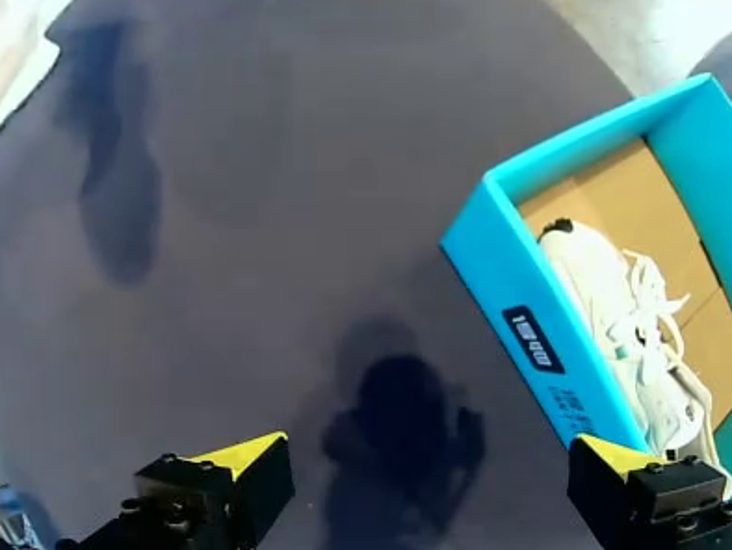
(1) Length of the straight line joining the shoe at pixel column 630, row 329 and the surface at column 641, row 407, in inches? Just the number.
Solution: 2.4
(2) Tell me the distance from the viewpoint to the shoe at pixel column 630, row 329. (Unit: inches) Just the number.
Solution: 9.3
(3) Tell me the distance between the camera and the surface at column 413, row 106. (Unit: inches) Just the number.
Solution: 14.6
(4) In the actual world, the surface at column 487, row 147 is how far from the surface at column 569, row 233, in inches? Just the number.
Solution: 5.2
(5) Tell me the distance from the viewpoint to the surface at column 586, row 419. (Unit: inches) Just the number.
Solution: 9.1
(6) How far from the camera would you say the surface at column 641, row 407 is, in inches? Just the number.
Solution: 8.7
